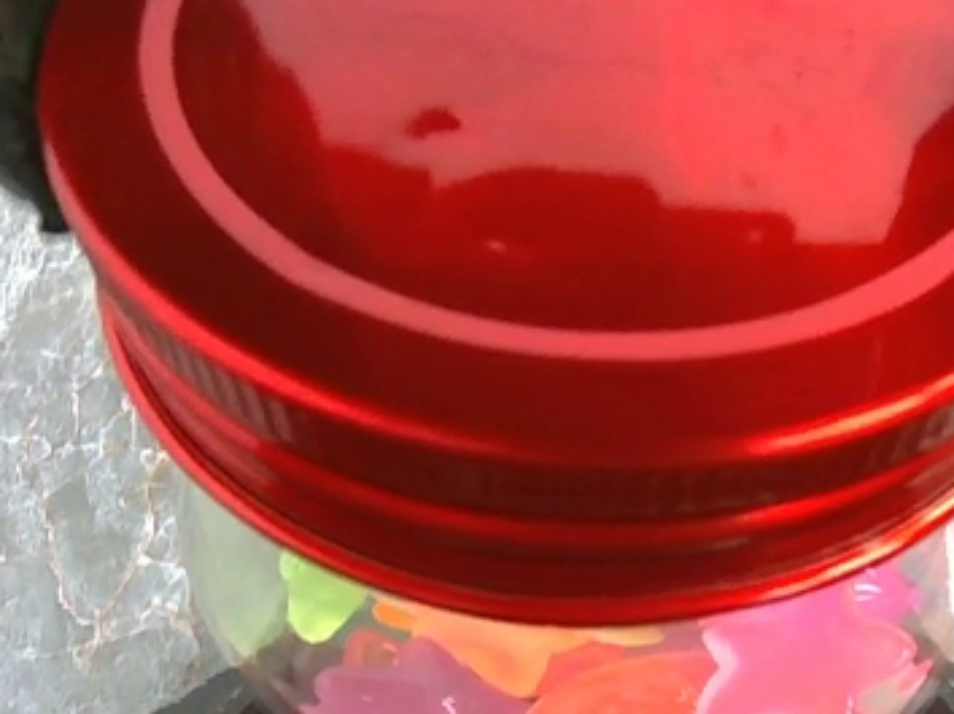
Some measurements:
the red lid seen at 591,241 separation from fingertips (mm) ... 104
